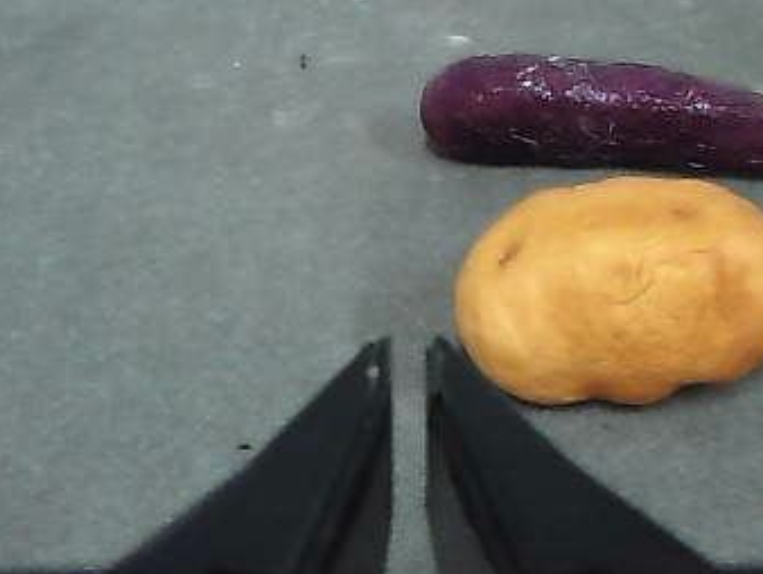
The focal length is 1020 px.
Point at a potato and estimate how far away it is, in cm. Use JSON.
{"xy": [619, 288], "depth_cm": 26.5}
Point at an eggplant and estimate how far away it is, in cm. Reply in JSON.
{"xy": [493, 107], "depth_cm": 38.8}
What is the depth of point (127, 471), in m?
0.29
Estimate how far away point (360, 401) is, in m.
0.11
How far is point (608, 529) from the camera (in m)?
0.08
